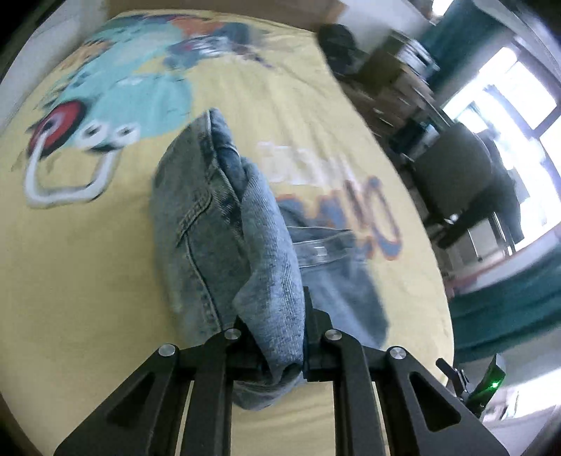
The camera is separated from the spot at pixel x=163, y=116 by 35.1 cm.
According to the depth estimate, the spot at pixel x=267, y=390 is 7.9 cm from the camera.
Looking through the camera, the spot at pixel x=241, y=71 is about 56.0 cm away.
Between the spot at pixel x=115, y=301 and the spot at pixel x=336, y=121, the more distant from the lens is the spot at pixel x=336, y=121.
